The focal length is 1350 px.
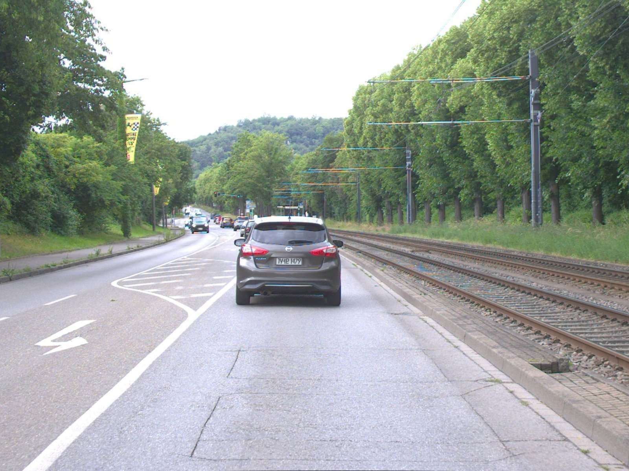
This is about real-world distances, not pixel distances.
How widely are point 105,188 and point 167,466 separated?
71889mm

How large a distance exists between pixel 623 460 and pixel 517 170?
6814 cm

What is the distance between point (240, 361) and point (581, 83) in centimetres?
4662

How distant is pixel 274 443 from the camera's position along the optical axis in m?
9.00

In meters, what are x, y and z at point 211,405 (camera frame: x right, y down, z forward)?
(-0.83, 1.37, 10.88)

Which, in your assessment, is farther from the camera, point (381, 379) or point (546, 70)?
point (546, 70)

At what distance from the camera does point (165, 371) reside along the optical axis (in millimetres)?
12998

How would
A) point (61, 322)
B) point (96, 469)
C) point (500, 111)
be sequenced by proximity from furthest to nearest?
point (500, 111)
point (61, 322)
point (96, 469)

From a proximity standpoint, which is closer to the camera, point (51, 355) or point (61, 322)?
point (51, 355)

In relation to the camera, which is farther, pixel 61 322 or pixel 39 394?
pixel 61 322

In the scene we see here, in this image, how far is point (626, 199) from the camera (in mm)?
61892

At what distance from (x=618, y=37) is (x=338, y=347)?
36.2 meters

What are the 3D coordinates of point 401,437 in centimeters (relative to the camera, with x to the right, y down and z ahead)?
(60, 138, 929)

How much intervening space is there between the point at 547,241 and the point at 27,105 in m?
21.9

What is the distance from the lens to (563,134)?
59.2 meters

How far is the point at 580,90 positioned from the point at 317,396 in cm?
4894

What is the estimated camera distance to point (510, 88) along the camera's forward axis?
218ft

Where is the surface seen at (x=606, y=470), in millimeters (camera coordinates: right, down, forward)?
(1756, 1410, 8096)

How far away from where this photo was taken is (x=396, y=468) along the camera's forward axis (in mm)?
8213

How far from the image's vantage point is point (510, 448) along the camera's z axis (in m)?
8.90

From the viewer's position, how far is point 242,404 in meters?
10.8

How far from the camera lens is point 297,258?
70.9 feet

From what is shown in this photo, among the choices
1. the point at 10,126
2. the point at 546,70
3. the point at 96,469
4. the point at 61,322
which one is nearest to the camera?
the point at 96,469
